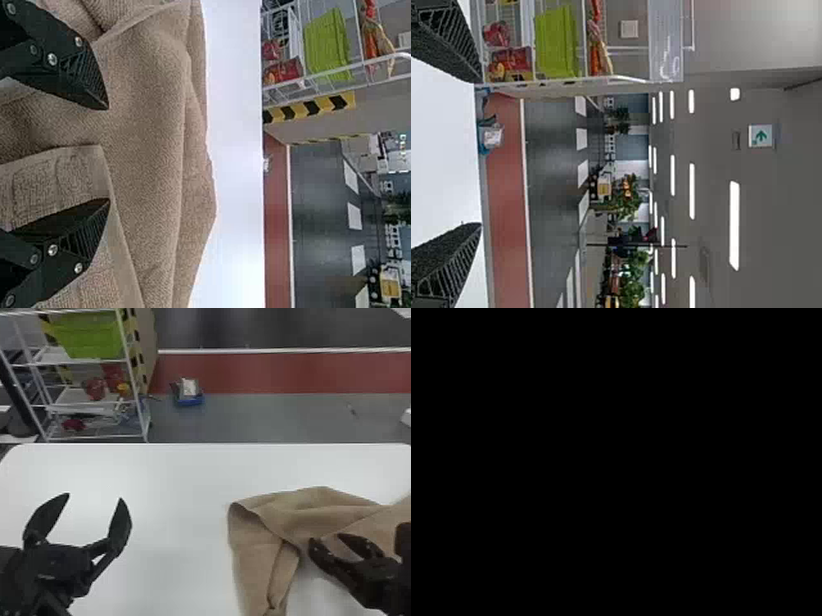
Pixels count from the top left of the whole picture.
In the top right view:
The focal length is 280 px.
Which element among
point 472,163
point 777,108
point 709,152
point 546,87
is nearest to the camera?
point 472,163

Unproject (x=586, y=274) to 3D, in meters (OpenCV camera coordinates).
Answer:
(-0.831, 3.256, 7.480)

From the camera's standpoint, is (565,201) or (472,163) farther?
(565,201)

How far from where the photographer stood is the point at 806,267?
266.7 cm

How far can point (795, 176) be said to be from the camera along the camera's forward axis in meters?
2.770

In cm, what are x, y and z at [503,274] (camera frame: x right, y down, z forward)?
(-106.3, 112.4, 250.6)

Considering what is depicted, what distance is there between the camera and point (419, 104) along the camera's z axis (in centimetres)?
39.1

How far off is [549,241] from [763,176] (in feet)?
9.847

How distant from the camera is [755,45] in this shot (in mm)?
2045

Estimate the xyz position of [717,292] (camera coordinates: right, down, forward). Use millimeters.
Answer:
(1796, 2485, 5149)

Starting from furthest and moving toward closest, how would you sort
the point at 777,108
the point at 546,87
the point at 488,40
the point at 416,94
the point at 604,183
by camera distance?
the point at 604,183 > the point at 777,108 > the point at 546,87 > the point at 488,40 > the point at 416,94

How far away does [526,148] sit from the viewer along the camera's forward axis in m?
3.222

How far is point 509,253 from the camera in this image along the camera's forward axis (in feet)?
8.697

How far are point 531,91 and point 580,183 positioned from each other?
5.024 m

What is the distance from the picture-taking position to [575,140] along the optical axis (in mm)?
6629

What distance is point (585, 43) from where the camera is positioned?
4.589 feet

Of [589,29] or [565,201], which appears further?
[565,201]

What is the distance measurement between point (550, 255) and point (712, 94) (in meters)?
3.909

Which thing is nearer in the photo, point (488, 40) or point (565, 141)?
point (488, 40)

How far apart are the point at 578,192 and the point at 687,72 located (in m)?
5.401

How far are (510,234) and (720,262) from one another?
12.289 feet

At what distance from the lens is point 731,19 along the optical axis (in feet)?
6.693

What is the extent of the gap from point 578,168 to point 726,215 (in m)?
3.747
